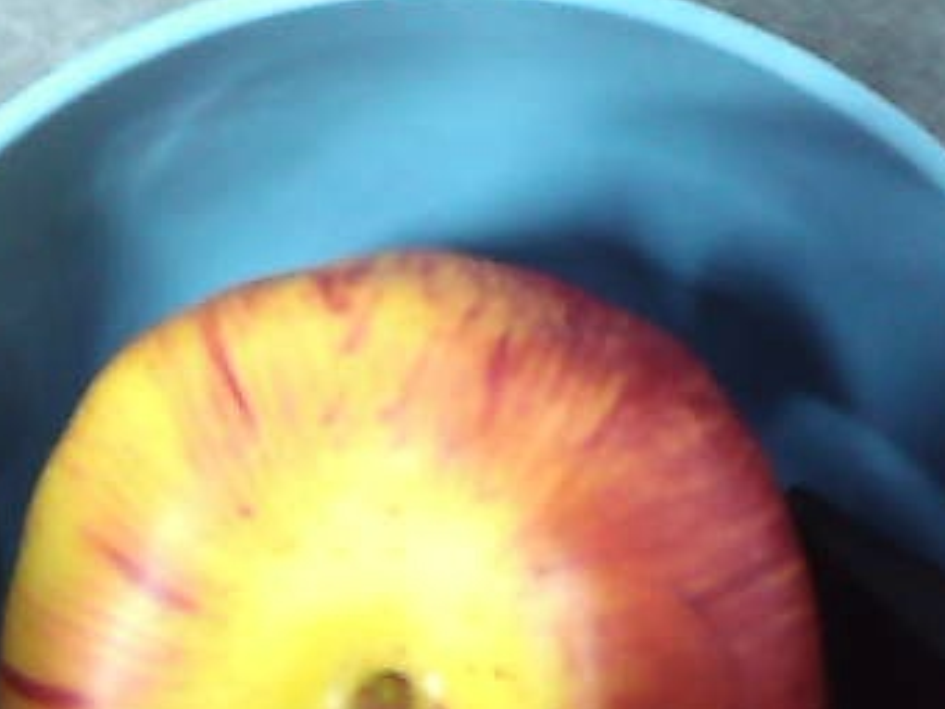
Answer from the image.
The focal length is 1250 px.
Can you tell how far the apple at (401, 599) is from the camera?
A: 9.3 centimeters B: 4.4 centimeters C: 2.0 centimeters D: 19.9 centimeters

A

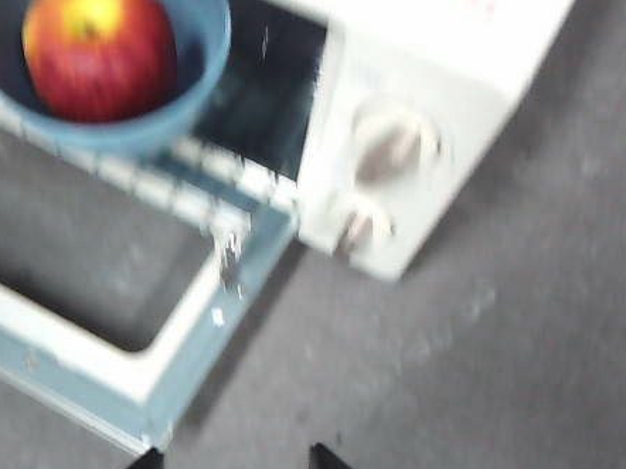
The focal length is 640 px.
Can you tell how far the apple at (97, 48) is from the camera?
A: 13.5 centimeters B: 29.5 centimeters

B

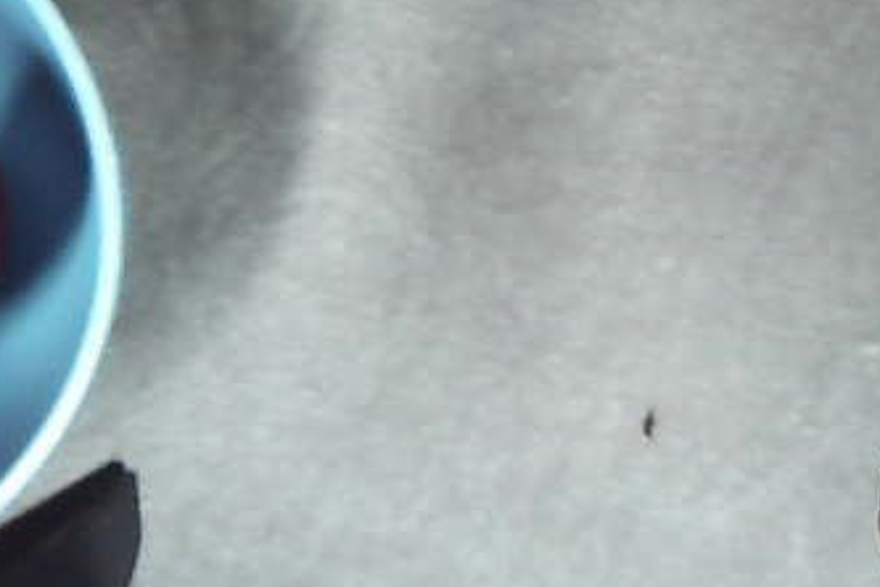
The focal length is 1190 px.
Can you tell how far the bowl at (43, 347) is from the camera?
A: 5.8 centimeters B: 3.1 centimeters C: 11.1 centimeters D: 21.1 centimeters

D

